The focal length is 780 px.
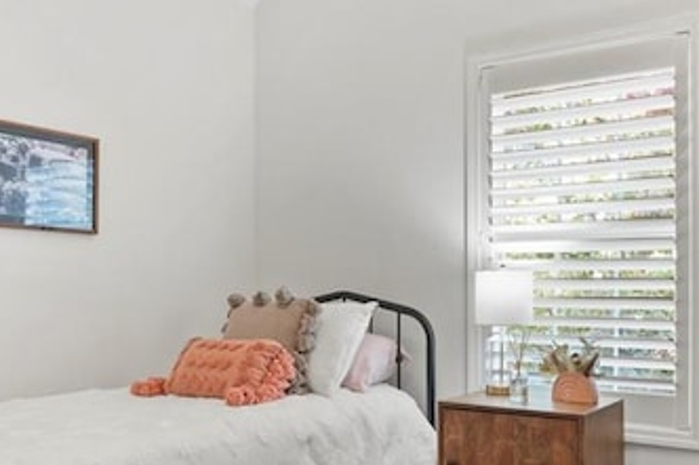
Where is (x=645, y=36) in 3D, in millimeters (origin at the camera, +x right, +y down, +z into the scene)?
(1162, -767, 2986)

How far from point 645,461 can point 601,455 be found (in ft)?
1.37

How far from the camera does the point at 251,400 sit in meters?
2.78

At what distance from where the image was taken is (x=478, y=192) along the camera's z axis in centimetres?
343

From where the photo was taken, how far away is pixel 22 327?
3.30 meters

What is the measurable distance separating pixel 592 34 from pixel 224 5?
80.3 inches

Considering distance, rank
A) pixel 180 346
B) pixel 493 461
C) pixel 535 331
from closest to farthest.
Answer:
pixel 493 461, pixel 535 331, pixel 180 346

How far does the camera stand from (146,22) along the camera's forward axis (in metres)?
3.89

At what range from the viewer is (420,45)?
3695 mm

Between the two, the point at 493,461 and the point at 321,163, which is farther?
the point at 321,163

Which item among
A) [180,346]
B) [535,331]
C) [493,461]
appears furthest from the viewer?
[180,346]

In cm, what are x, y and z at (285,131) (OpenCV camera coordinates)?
(-33, -53, 424)

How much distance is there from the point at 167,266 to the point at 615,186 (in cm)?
218

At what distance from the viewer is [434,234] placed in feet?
11.7

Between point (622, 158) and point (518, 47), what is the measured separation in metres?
0.69

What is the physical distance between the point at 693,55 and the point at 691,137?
0.31 meters

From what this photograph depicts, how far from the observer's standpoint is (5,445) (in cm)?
219

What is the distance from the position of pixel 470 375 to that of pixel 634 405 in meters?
0.74

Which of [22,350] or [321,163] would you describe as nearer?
[22,350]

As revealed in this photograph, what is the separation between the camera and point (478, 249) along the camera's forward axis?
3424mm

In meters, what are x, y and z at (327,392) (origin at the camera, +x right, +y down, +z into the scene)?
(-0.08, 0.63, 3.03)

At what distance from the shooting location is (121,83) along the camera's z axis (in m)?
3.77

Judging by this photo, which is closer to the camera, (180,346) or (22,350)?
(22,350)
